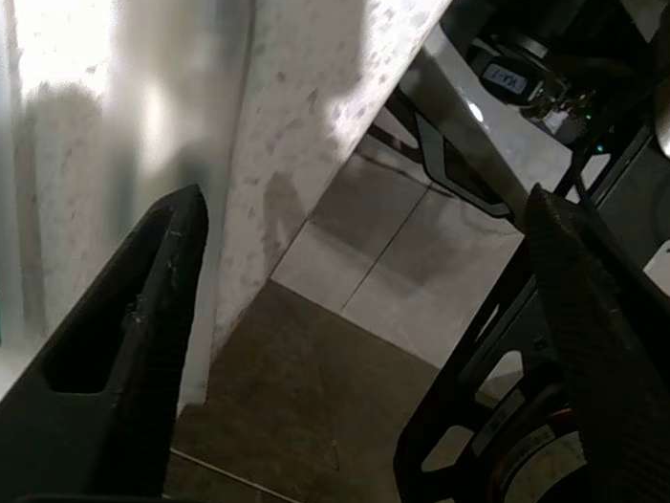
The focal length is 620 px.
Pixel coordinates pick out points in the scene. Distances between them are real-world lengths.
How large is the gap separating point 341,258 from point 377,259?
0.07 meters

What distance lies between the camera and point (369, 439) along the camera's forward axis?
0.88m

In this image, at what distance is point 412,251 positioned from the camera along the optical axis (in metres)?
1.21

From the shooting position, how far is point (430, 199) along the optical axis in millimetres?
1177

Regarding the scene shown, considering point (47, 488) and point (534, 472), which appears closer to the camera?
point (47, 488)

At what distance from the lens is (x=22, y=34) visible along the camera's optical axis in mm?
168

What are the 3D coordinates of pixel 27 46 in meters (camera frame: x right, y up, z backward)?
(-0.085, 0.057, -0.169)

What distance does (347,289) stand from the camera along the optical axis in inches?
47.94

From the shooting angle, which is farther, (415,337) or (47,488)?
(415,337)

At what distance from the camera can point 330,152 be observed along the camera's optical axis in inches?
7.56

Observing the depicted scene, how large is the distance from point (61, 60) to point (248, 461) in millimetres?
588

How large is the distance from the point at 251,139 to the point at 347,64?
0.04 m

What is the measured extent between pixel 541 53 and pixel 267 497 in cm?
67.8

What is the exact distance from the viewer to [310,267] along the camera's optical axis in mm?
1184

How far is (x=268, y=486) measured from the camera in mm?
668

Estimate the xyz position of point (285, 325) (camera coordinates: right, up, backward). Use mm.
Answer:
(-85, -124, -1054)

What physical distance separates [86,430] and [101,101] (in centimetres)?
12.8

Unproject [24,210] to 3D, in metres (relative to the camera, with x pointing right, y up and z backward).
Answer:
(-0.092, 0.012, -0.182)

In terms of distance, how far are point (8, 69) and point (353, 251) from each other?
1032 mm

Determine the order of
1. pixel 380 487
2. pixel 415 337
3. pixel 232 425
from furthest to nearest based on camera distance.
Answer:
pixel 415 337 > pixel 380 487 > pixel 232 425

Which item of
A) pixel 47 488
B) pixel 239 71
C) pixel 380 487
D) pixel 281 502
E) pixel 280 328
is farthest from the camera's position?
pixel 280 328

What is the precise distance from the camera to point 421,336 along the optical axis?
1294mm

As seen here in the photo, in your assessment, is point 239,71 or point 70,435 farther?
point 239,71
